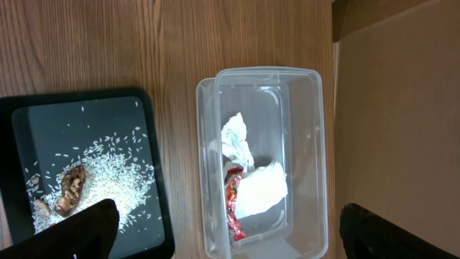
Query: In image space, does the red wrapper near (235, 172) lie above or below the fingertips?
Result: Above.
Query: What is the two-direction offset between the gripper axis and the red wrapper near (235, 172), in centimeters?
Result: 1 cm right and 16 cm down.
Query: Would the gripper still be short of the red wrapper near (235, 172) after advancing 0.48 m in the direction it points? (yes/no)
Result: No.
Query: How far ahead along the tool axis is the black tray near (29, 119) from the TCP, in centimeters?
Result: Approx. 21 cm.
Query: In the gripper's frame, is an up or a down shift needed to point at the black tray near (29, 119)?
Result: Down.
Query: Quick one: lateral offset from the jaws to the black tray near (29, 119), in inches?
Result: 11 in left.
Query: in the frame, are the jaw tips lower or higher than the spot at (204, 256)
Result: Higher.
